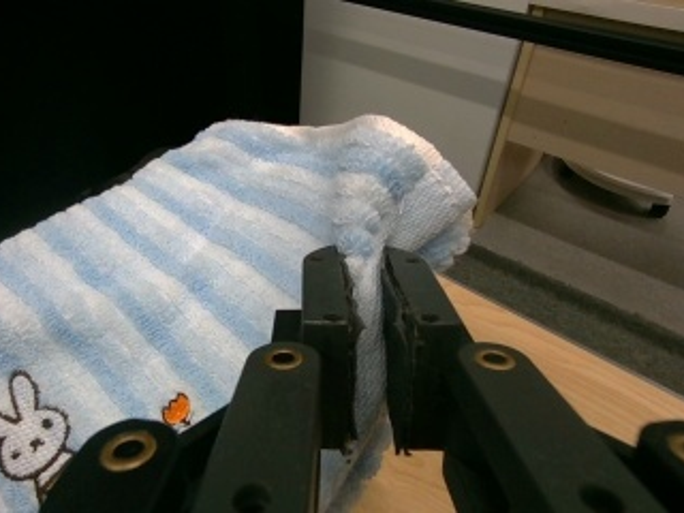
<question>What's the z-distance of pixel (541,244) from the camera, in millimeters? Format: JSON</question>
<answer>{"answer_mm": 1489}</answer>
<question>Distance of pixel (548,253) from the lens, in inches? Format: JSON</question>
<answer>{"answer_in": 57.5}</answer>
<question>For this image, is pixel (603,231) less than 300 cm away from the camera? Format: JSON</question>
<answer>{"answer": true}</answer>
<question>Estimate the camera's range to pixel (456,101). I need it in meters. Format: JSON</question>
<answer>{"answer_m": 1.332}</answer>
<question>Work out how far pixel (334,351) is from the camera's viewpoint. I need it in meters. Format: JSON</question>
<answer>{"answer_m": 0.079}</answer>
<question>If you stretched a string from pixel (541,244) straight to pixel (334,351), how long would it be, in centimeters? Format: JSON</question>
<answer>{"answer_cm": 154.4}</answer>
